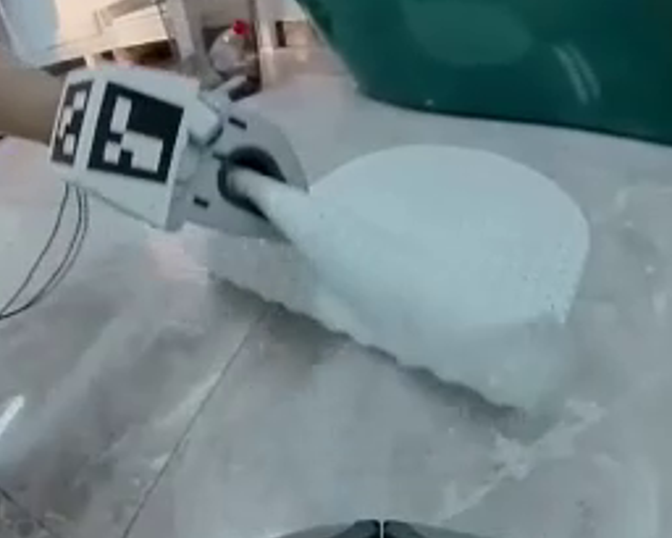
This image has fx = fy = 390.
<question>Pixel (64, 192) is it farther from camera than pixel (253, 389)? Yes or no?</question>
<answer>yes</answer>
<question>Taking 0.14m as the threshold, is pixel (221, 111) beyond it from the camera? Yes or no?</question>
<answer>yes</answer>
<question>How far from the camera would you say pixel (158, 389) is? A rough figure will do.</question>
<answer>Roughly 0.35m from the viewpoint.</answer>
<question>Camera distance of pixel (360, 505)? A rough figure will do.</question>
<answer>Close to 0.25m.</answer>
